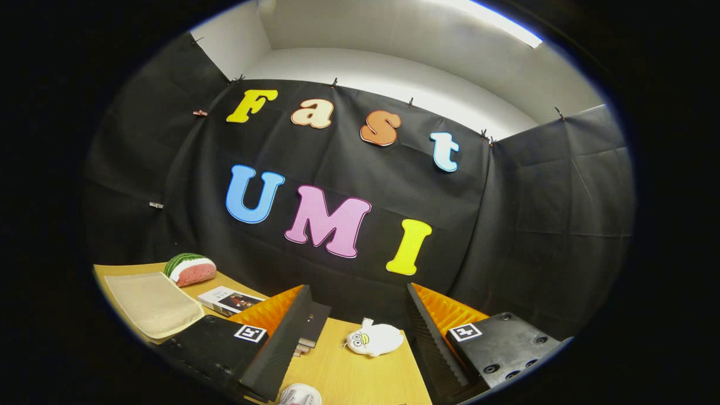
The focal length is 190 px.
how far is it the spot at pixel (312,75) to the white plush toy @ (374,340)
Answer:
about 1.647 m
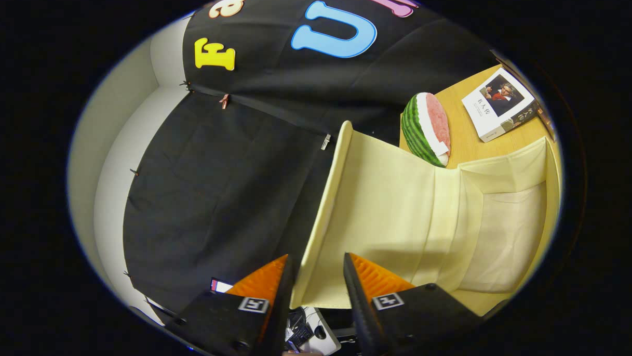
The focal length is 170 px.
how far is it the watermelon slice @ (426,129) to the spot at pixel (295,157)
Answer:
about 0.713 m
